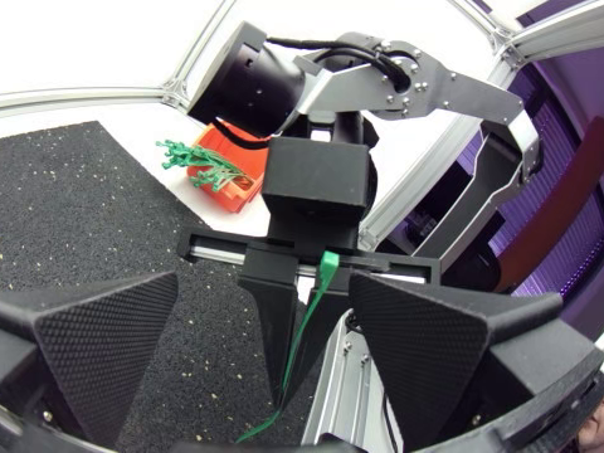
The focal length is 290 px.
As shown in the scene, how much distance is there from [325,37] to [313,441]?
0.84 metres

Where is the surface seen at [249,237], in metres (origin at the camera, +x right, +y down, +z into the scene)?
(-0.031, 0.006, 0.167)

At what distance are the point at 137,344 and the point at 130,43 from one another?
0.72 meters

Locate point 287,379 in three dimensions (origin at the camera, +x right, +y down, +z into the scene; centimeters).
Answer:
(-0.5, 8.4, 14.1)

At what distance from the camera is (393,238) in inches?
51.01

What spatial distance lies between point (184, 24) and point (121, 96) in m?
0.27

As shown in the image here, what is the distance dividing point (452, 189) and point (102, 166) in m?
2.03

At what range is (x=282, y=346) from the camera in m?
0.14

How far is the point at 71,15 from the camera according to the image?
280 millimetres

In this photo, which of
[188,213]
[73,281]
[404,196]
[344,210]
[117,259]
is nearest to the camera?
[344,210]

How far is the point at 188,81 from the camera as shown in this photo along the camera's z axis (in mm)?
745

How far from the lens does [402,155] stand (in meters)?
0.72

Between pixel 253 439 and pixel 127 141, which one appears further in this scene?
pixel 127 141

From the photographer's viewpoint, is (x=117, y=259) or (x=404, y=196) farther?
(x=404, y=196)

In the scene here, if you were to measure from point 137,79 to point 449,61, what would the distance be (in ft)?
2.79

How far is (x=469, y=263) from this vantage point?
123.2cm

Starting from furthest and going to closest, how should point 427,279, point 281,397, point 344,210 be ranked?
point 427,279
point 281,397
point 344,210

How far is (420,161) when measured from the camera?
0.68 m

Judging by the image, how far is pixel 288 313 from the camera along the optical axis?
0.14 m

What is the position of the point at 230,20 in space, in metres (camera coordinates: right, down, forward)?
(-0.188, -0.596, 0.652)

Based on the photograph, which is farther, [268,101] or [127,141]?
[127,141]

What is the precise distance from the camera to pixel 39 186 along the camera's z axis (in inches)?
9.90

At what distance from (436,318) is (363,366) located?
42.4 cm
